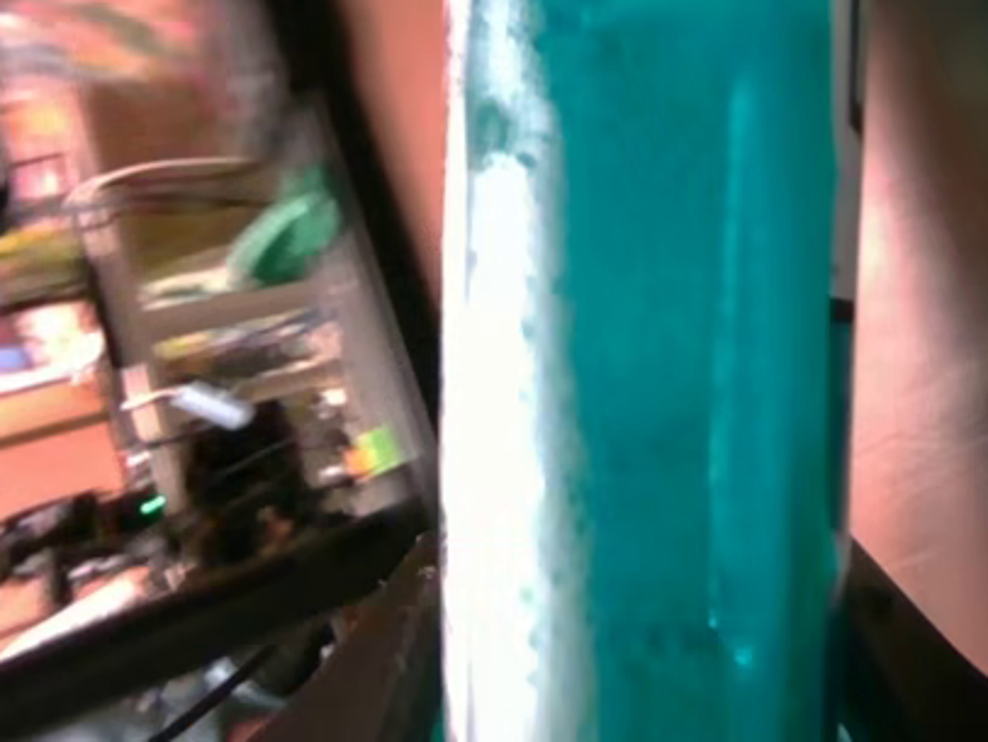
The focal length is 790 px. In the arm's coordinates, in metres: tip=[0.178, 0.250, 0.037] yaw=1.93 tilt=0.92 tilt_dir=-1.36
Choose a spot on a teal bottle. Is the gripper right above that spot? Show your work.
Teal bottle: pixel (665, 305)
Going straight down, the gripper lands at: (842, 474)
Error right in the image ≈ 0.021 m, after correcting for the viewing angle (in raw pixels, the point is left of the landing spot)
Error up in the image ≈ 0.044 m
Image right, in the arm's axes = (cos(yaw), sin(yaw)) = (cos(1.93), sin(1.93)) = (-0.352, 0.936)
Image up, in the arm's axes = (-sin(yaw), cos(yaw)) = (-0.936, -0.352)
Move = error right × image right + error up × image up = 0.021 × (-0.352, 0.936) + 0.044 × (-0.936, -0.352) = (-0.049, 0.004) m
New position = tip + move = (0.178, 0.250) + (-0.049, 0.004) = (0.129, 0.254) m
Distance to move = √((-0.049)² + 0.004²) = 0.049 m
Lined up (within 0.02 m)? 0.049 ≥ 0.02, so no
